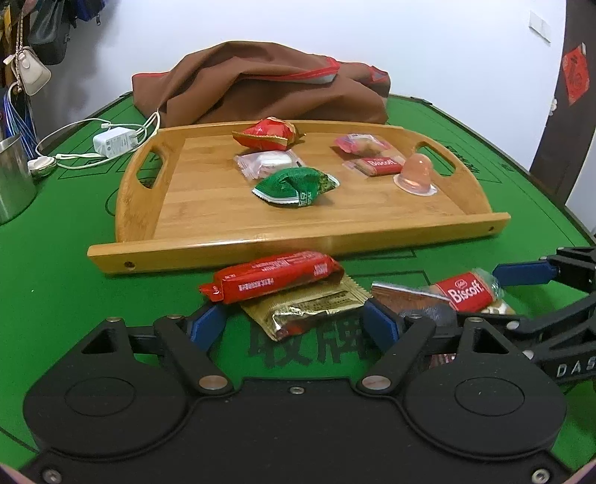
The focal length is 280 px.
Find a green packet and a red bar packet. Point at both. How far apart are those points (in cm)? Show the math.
Green packet: at (294, 184), depth ≈ 22.3 cm
Red bar packet: at (272, 276), depth ≈ 15.2 cm
Gap in the image plane ≈ 6.4 cm
Depth gap = 22.3 - 15.2 = 7.1 cm
Straight-line distance = sqrt(gap in the image plane^2 + depth gap^2) = sqrt(6.4^2 + 7.1^2) = 9.6 cm
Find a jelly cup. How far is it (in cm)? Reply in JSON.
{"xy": [415, 175], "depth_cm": 26.9}
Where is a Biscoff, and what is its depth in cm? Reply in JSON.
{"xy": [378, 166], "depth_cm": 29.6}
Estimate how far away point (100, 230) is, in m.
0.211
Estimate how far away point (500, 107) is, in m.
0.819
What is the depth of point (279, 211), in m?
0.230
